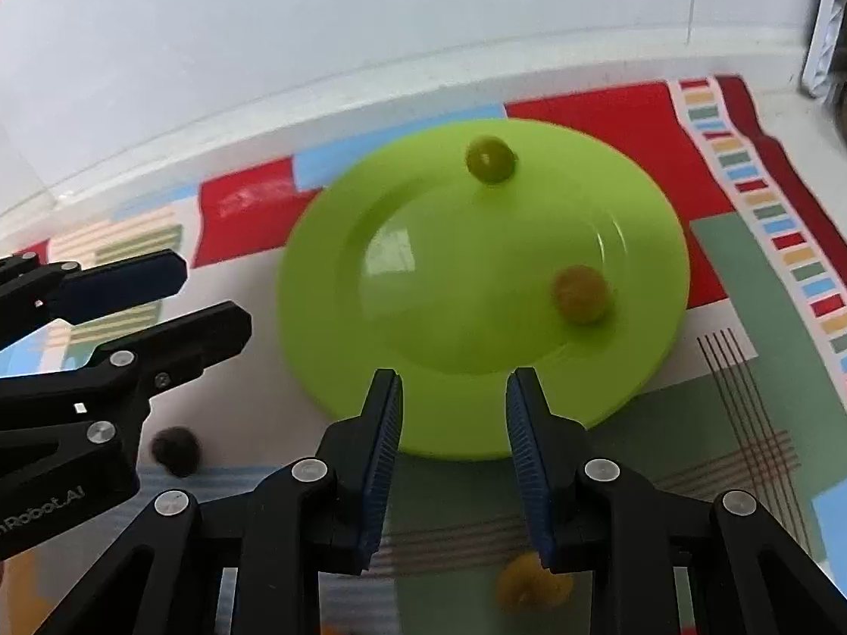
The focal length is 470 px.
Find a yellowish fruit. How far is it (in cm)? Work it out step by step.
Location: (579, 287)
Edge pixels: (570, 266), (592, 323)
Size in the image = √((592 - 570)² + (323 - 266)²) = 61 px
Real size ≈ 2.9 cm
Distance = focal length · real size / size in the image = 470 · 2.9 / 61 = 22.3 cm
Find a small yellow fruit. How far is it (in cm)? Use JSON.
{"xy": [524, 585], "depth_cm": 13.5}
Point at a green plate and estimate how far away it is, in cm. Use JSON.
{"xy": [423, 270], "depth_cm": 25.5}
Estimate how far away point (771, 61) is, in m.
0.302
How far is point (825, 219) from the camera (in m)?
0.235
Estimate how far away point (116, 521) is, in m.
0.180
